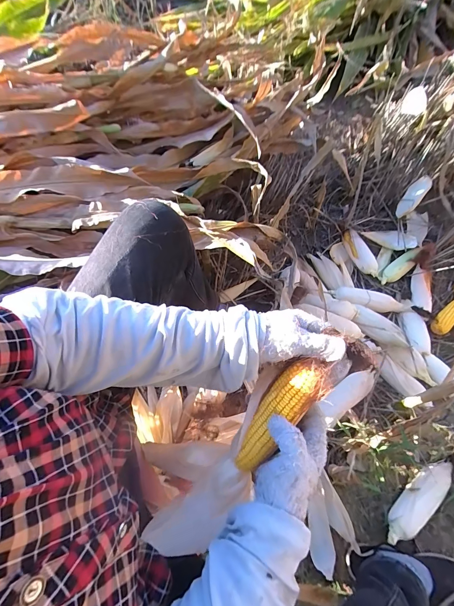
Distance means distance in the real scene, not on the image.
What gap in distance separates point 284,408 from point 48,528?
247 mm

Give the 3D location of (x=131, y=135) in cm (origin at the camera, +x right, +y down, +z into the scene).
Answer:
(-25.8, -45.0, 77.2)

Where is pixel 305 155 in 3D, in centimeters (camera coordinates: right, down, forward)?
(23.8, -44.7, 86.9)

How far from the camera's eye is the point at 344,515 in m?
0.620

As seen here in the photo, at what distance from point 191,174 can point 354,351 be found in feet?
1.978

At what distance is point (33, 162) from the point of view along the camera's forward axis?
26.48 inches

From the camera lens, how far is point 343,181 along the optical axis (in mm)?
1122

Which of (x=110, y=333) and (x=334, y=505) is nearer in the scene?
(x=110, y=333)

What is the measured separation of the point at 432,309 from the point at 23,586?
1.085m

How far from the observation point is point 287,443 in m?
0.319

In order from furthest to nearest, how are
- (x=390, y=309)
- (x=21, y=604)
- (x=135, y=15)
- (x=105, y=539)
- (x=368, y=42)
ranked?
(x=135, y=15)
(x=368, y=42)
(x=390, y=309)
(x=105, y=539)
(x=21, y=604)

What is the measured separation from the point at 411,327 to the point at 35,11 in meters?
1.866

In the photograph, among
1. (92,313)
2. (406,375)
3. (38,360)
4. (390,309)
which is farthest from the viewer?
(390,309)

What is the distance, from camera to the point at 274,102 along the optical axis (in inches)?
35.31

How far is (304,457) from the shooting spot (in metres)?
0.313

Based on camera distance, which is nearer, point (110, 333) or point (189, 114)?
point (110, 333)

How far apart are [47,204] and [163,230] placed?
422mm

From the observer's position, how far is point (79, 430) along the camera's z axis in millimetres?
258

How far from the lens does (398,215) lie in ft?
3.194

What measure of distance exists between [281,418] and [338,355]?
0.101 m

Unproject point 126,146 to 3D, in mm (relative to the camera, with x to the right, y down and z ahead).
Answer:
(-287, -446, 815)

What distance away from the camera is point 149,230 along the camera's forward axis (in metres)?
0.420
